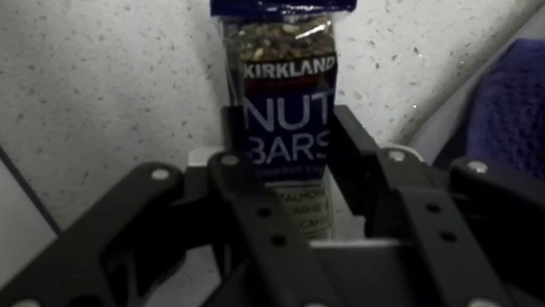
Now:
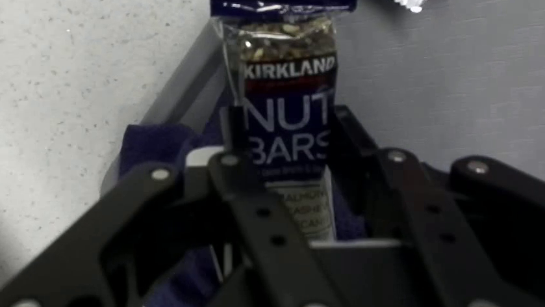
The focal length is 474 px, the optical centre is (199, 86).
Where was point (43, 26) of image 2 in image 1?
out of view
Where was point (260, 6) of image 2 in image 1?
moved
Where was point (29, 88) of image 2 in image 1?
hidden
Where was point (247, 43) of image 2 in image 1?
moved
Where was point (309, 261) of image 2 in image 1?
on the gripper
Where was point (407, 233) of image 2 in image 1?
on the gripper
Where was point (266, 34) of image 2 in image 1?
moved
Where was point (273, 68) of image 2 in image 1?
moved
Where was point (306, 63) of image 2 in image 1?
moved
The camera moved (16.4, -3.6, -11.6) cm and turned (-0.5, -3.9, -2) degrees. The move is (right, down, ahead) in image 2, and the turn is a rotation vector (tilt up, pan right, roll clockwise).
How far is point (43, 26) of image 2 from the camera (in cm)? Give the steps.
Match in image 1: out of view, so can't triangulate
Estimated depth ≈ 28.5 cm
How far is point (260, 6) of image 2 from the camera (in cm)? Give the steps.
Match in image 1: it moved, so can't triangulate
Estimated depth ≈ 14.5 cm
